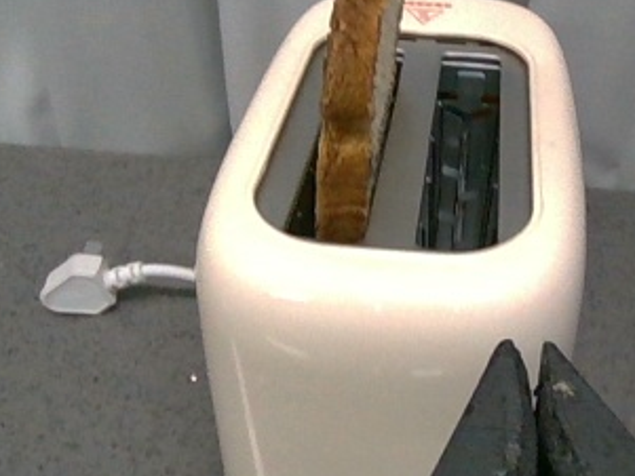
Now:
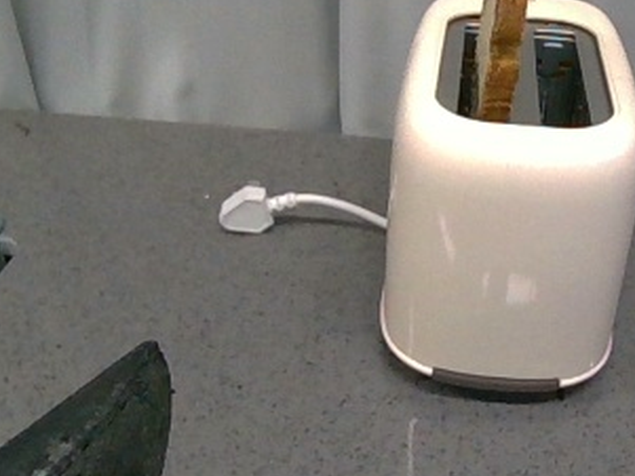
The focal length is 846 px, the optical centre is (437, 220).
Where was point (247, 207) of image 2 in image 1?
[76, 284]
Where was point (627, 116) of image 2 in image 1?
[552, 218]
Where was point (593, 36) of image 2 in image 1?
[525, 65]
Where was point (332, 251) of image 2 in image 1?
[190, 341]
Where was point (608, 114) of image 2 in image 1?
[524, 217]
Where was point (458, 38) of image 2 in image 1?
[322, 76]
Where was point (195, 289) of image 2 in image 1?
out of view
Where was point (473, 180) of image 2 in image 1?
[301, 336]
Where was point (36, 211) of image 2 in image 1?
out of view
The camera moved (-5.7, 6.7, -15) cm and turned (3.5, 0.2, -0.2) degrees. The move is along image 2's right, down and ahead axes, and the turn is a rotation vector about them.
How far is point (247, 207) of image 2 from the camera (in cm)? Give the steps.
Match in image 1: (76, 284)
Lens distortion: small
Without the rotation = (76, 284) rotated by (-3.5, -0.2, 0.2) degrees = (70, 335)
Shift in x = 70 - 247 = -177 px
Pixels from centre = 70 - 437 = -367 px
Depth = (focal length * move right - pixels from centre * move ahead) / shift = (846 * (-5.7) - (-367) * (-15)) / (-177) = (-4822.2 - 5505) / (-177) = -10327.2 / (-177) = 58.3 cm
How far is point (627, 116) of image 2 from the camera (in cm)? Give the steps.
Match in image 1: (552, 218)
Lens distortion: small
Without the rotation = (552, 218) rotated by (-3.5, -0.2, 0.2) degrees = (549, 270)
Shift in y = 270 - 116 = 154 px
Pixels from centre = 270 - 220 = 50 px
Depth = (focal length * move down - pixels from centre * move ahead) / shift = (846 * 6.7 - 50 * (-15)) / 154 = (5668.2 - (-750)) / 154 = 6418.2 / 154 = 41.7 cm
